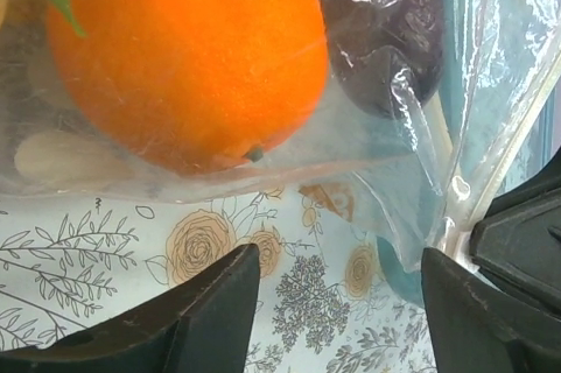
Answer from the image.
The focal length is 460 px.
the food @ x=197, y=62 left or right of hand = left
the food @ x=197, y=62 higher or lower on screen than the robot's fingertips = higher
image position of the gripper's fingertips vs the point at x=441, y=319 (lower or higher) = higher
